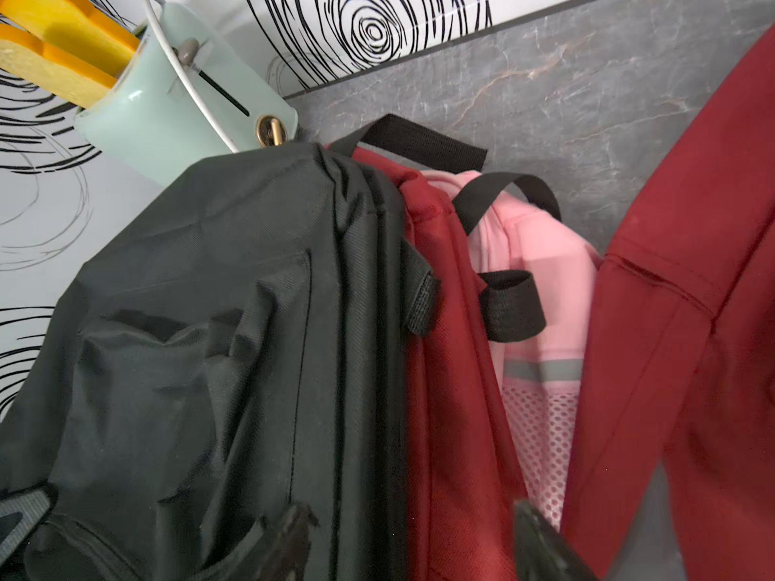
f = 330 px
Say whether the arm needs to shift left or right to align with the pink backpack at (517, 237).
right

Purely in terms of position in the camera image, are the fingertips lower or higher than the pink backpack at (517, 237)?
lower

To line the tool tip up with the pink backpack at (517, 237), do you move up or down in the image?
up

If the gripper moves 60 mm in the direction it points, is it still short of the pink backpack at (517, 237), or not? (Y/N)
Y

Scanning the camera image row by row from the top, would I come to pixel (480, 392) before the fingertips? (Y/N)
Y

